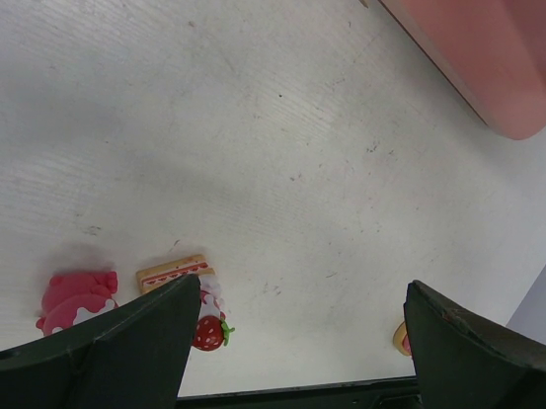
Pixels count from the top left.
Lateral offset direction of the pink board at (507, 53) relative to the TCP: left or right?
Answer: right
How much more forward travel do the fingers need to be level with the pink board?
Answer: about 262mm
